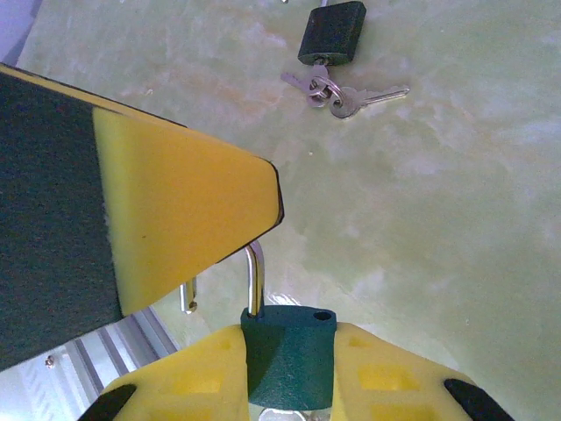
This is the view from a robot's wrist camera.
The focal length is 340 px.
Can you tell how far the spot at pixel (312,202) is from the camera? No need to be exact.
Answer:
18 cm
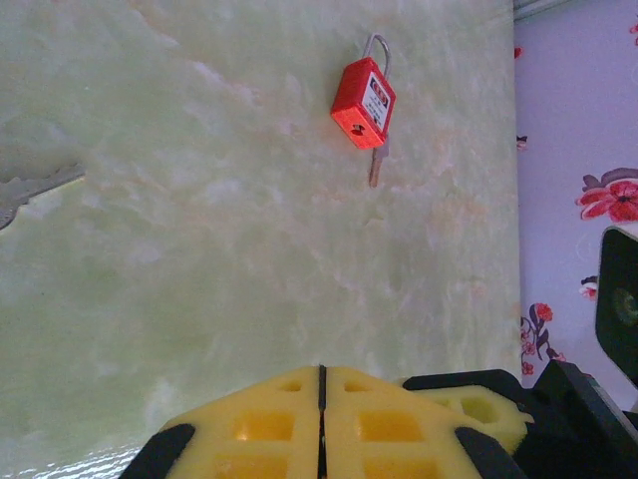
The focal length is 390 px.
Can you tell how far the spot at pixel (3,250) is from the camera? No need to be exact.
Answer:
12 cm
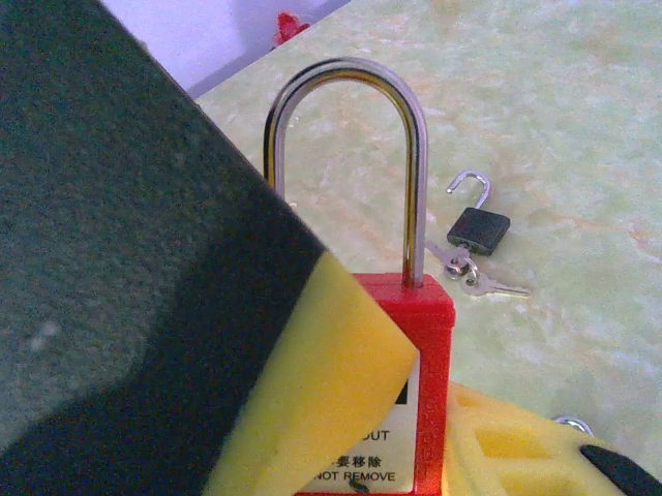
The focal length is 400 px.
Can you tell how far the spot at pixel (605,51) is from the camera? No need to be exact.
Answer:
34 cm
